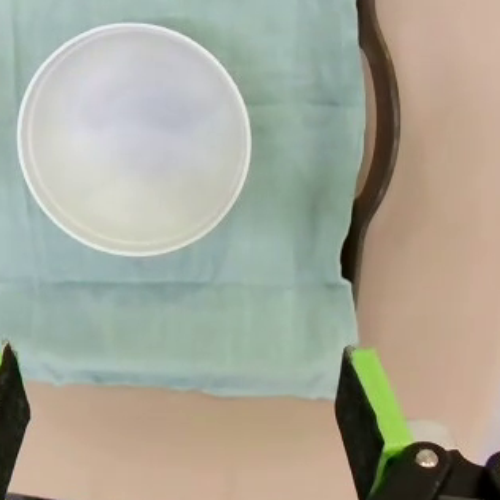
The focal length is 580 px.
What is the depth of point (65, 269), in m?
0.355
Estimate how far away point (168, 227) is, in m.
0.300
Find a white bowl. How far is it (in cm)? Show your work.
Position in the image: (132, 117)
Opposite edges: (18, 140), (250, 140)
Size in pixels = 250 - 18 = 232 px
Real size ≈ 11.4 cm
Depth = focal length * real size / size in pixels = 580 * 11.4 / 232 = 28.5 cm
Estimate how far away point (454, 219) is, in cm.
32.1
